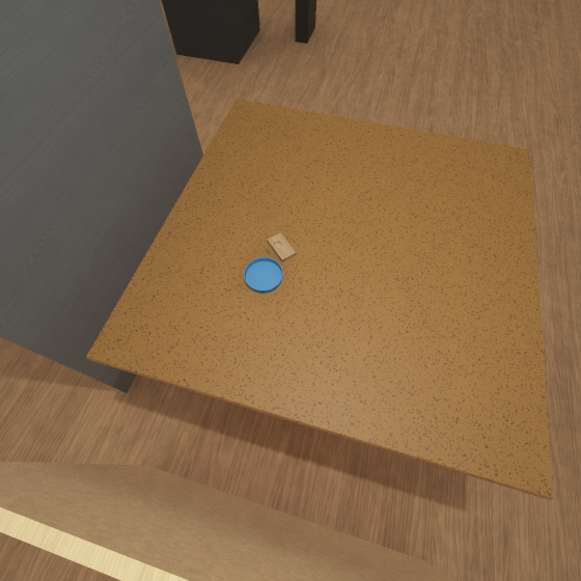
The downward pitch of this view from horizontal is 62°.
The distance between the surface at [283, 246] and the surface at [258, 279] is 4.3 in.
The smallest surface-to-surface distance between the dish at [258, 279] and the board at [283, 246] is 0.5 in.
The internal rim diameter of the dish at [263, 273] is 3.6 in.
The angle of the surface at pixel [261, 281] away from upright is 90°.
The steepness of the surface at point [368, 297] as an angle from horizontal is 0°.
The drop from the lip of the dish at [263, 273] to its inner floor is 0.6 in.
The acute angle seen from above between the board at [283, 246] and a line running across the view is 58°.
